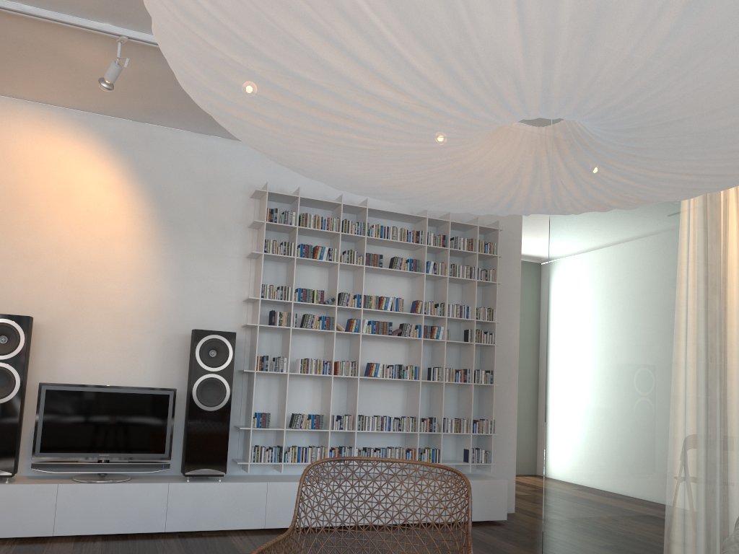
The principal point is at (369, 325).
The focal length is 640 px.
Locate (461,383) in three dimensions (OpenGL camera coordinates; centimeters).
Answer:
(73, -47, -508)

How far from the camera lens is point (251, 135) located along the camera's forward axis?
132 centimetres

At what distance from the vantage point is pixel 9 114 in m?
4.21

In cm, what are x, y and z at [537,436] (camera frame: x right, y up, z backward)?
(217, -144, -826)

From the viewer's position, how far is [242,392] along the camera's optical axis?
4.65 m

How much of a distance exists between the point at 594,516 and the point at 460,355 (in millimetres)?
2772

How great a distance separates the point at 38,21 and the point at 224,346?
212 centimetres

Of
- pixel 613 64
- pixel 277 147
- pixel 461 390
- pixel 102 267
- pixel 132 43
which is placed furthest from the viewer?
pixel 461 390

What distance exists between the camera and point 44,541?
12.4 ft

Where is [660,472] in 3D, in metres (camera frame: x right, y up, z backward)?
(1.06, -0.54, -2.33)

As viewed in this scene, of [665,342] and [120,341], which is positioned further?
[120,341]

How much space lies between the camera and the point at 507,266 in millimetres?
5601

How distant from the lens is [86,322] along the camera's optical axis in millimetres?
4295

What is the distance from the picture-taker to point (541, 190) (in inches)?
55.9

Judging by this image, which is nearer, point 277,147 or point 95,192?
point 277,147

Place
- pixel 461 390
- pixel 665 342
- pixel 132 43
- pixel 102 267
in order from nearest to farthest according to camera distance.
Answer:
pixel 665 342, pixel 132 43, pixel 102 267, pixel 461 390

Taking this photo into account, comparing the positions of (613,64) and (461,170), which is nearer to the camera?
(613,64)

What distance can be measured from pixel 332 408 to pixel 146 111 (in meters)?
2.49

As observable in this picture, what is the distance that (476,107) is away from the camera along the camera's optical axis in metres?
1.02

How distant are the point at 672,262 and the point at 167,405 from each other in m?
3.21

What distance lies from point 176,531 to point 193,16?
3716mm

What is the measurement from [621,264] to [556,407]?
716mm

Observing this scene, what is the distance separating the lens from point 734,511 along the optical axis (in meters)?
2.04
